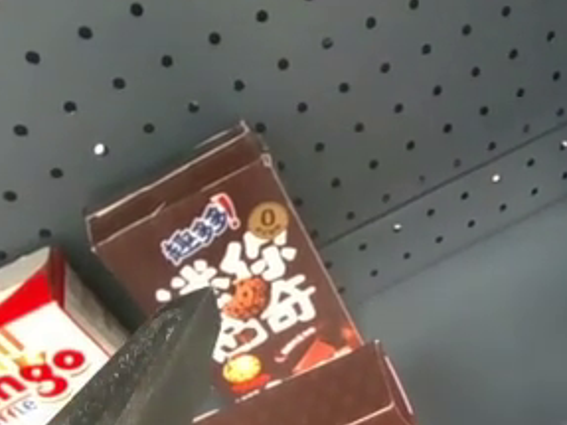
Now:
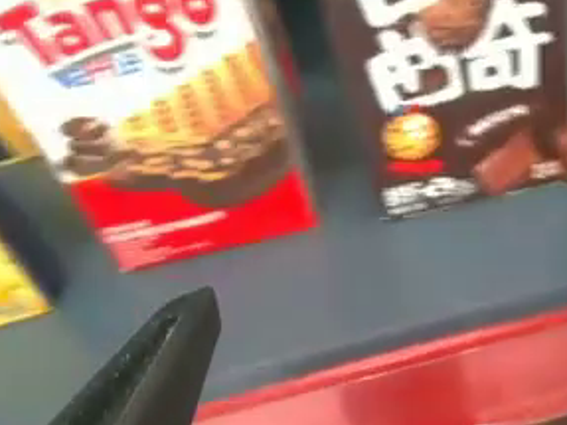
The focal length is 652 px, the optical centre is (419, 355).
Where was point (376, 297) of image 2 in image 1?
out of view
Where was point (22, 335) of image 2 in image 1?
out of view
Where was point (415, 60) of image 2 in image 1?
out of view
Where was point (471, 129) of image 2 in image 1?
out of view
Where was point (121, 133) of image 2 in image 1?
out of view
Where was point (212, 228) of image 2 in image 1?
out of view
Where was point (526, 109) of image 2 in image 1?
out of view
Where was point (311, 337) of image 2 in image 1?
out of view
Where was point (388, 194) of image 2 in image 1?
out of view
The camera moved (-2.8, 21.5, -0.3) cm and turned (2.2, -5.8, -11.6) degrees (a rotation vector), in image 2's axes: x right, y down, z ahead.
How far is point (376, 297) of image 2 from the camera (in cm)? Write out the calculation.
Match in image 1: out of view, so can't triangulate
Depth ~ 26.4 cm
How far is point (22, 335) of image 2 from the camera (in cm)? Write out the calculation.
Match in image 1: out of view, so can't triangulate
Depth ~ 29.4 cm
